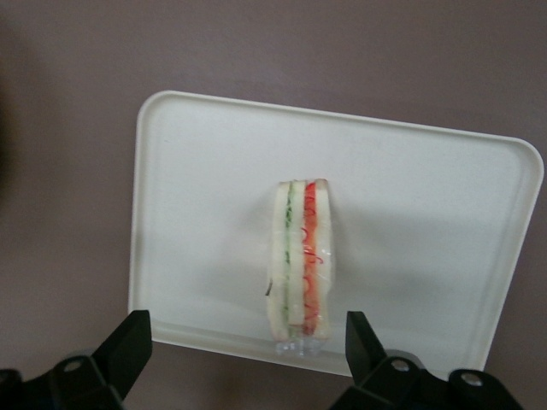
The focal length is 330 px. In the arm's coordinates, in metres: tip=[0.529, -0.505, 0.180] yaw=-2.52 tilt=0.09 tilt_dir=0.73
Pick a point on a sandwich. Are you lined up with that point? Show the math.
Sandwich: pixel (302, 261)
Going straight down, the gripper lands at: (274, 243)
Offset right in the picture ≈ 0.024 m
Offset up in the picture ≈ -0.012 m
Picture right, in the arm's axes = (cos(yaw), sin(yaw)) = (cos(-2.52), sin(-2.52)) = (-0.813, -0.582)
Picture up, in the arm's axes = (-sin(yaw), cos(yaw)) = (0.582, -0.813)
Move = offset right × picture right + offset up × picture up = 0.024 × (-0.813, -0.582) + (-0.012) × (0.582, -0.813) = (-0.026, -0.004) m
Goal = tip + move = (0.529, -0.505) + (-0.026, -0.004) = (0.503, -0.509) m
Length of the move = √((-0.026)² + (-0.004)²) = 0.026 m
Lined up (within 0.02 m)? 0.026 ≥ 0.02, so no
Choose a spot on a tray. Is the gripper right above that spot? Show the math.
Tray: pixel (206, 188)
Going straight down, the gripper lands at: (274, 243)
Offset right in the picture ≈ -0.074 m
Offset up in the picture ≈ 0.043 m
Picture right, in the arm's axes = (cos(yaw), sin(yaw)) = (cos(-2.52), sin(-2.52)) = (-0.813, -0.582)
Picture up, in the arm's axes = (-sin(yaw), cos(yaw)) = (0.582, -0.813)
Move = offset right × picture right + offset up × picture up = -0.074 × (-0.813, -0.582) + 0.043 × (0.582, -0.813) = (0.085, 0.008) m
Goal = tip + move = (0.529, -0.505) + (0.085, 0.008) = (0.614, -0.497) m
Length of the move = √(0.085² + 0.008²) = 0.085 m
Lined up (within 0.02 m)? 0.085 ≥ 0.02, so no
